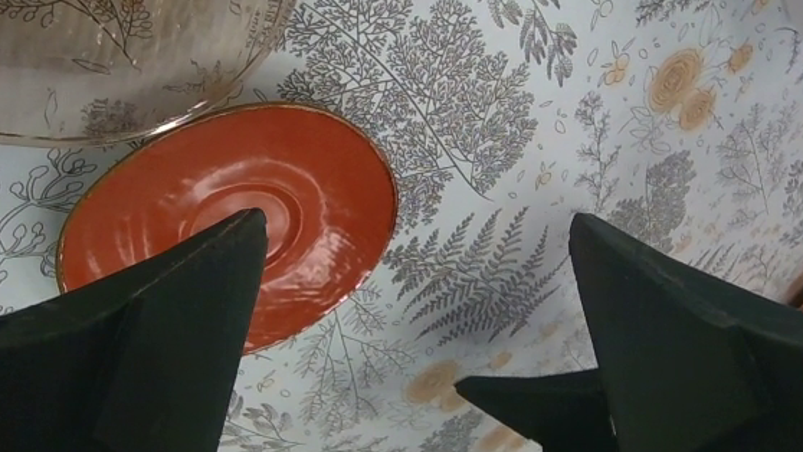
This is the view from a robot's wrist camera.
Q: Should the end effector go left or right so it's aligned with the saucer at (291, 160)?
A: left
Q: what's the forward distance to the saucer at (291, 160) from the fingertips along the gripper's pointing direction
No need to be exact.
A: 4 cm
